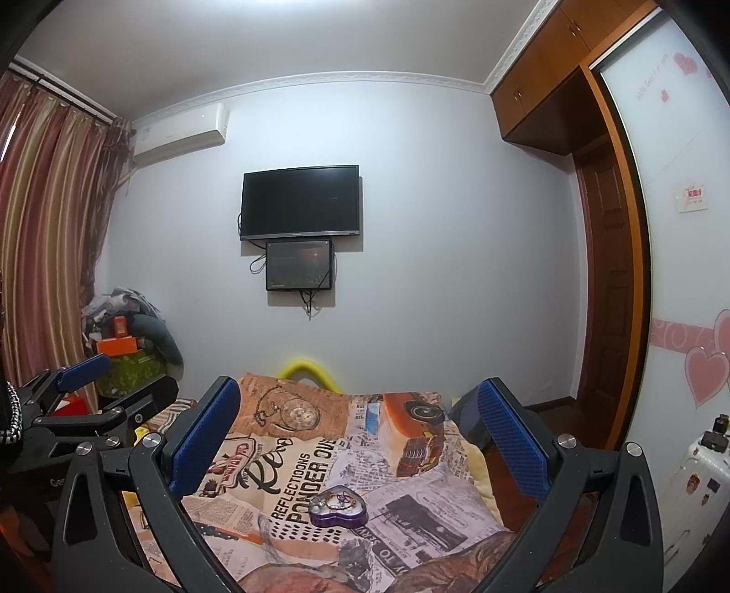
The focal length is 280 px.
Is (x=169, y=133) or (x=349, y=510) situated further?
(x=169, y=133)

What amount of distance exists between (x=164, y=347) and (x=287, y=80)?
2093mm

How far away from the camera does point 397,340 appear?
168.2 centimetres

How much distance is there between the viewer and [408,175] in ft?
5.37

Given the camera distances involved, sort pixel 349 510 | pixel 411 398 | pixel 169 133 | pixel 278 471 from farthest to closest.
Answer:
pixel 169 133, pixel 411 398, pixel 278 471, pixel 349 510

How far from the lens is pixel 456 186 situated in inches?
64.54

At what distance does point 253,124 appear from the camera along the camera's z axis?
1.61m

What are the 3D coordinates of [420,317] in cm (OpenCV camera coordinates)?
(39.9, 9.9, 167.6)

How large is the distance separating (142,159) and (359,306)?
2.11 meters

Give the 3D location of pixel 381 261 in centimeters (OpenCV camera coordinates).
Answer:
(15.6, -23.6, 166.1)

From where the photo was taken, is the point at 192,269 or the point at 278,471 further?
the point at 192,269

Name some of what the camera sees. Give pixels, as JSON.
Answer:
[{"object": "white suitcase", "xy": [694, 479]}]

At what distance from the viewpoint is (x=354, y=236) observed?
1654 mm

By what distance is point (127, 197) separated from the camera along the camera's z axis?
1631 mm

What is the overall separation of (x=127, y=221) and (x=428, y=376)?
8.316ft

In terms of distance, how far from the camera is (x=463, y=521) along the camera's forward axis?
1.128ft

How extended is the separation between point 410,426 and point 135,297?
1812 mm

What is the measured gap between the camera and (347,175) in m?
1.57
